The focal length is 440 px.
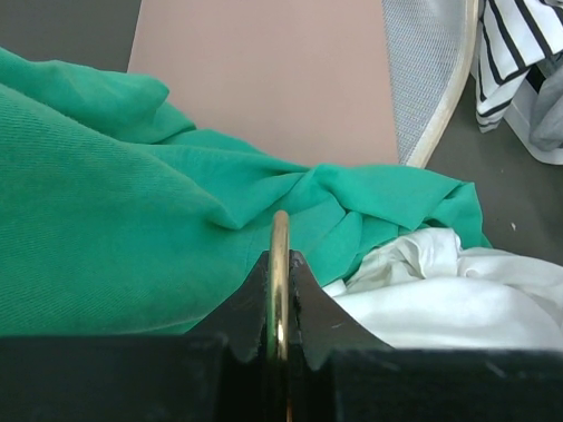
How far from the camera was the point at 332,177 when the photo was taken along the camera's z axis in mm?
291

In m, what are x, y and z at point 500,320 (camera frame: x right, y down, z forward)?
(0.150, 0.075, 0.299)

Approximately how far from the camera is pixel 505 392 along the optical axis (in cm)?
3.1

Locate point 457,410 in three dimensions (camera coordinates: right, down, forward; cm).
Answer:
(1.2, 1.4, 3.0)

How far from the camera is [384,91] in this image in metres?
0.38

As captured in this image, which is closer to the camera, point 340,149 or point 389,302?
point 389,302

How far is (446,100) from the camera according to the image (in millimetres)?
395

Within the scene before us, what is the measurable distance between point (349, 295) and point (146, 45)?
0.985ft

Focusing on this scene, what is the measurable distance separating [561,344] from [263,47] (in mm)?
339

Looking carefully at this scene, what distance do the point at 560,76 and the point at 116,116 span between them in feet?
1.06

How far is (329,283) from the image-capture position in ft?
0.93

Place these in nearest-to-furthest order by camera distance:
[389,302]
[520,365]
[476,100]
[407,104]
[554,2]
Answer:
[520,365] → [389,302] → [554,2] → [476,100] → [407,104]

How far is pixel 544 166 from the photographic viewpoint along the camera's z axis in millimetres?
386

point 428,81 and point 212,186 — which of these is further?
point 428,81

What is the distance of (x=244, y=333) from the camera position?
81 mm

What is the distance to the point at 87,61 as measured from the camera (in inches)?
16.03

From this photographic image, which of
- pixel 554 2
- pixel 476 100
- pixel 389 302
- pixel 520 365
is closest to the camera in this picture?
pixel 520 365

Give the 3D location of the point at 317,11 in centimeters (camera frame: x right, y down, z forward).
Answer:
(3.4, -19.2, 41.6)

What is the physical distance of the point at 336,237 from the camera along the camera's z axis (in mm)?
276

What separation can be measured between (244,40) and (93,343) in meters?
0.41

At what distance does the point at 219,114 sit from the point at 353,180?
0.494ft

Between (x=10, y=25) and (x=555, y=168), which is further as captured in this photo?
(x=10, y=25)

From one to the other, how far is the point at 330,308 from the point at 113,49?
1.321 feet
